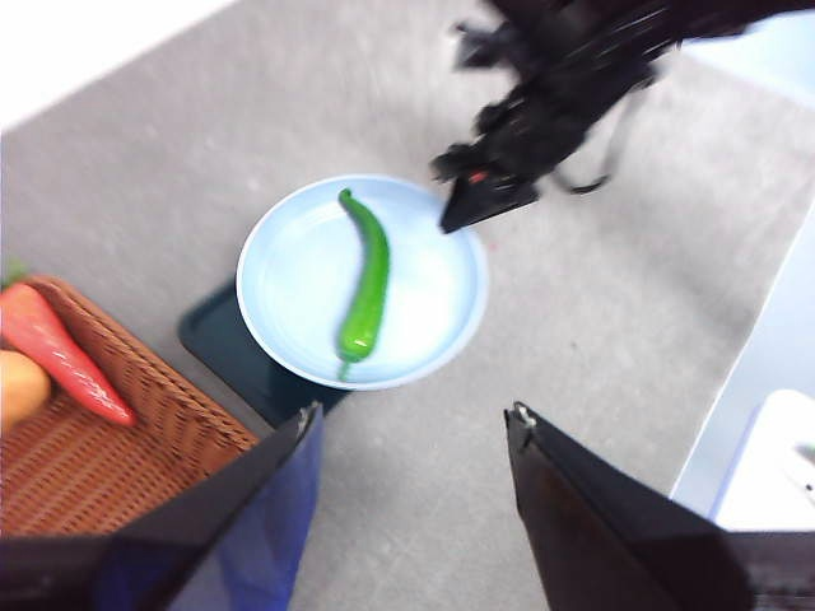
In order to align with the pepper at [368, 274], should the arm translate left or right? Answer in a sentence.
To grasp the pepper at [368, 274], the jaws have to slide left.
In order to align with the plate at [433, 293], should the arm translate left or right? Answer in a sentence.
To grasp the plate at [433, 293], the jaws have to slide right.
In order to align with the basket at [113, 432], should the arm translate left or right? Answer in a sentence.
To grasp the basket at [113, 432], the jaws have to slide left.
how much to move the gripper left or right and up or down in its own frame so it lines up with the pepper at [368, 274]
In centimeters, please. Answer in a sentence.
The alignment correction needed for the pepper at [368, 274] in the gripper's frame is 3.9 cm to the left and 6.2 cm down.
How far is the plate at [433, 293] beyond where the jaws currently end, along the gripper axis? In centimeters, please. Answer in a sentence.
Ignoring sideways offset, the plate at [433, 293] is ahead of the fingertips along the gripper's pointing direction by 33.1 cm.
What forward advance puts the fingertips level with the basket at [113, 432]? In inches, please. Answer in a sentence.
Measured along the approach axis, the fingertips are short of the basket at [113, 432] by 11.5 in.
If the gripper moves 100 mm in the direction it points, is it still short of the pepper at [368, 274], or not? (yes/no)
Yes
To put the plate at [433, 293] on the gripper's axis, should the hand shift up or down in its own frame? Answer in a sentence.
In the gripper's frame, pointing straight at the plate at [433, 293] requires the gripper to move down.
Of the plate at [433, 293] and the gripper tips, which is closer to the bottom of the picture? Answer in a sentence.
The gripper tips are closer to the bottom edge than the plate at [433, 293].
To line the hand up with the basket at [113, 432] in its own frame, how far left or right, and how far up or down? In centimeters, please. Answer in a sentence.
The in-plane displacement from the gripper axis to the basket at [113, 432] amounts to 24.1 cm to the left and 18.4 cm down.
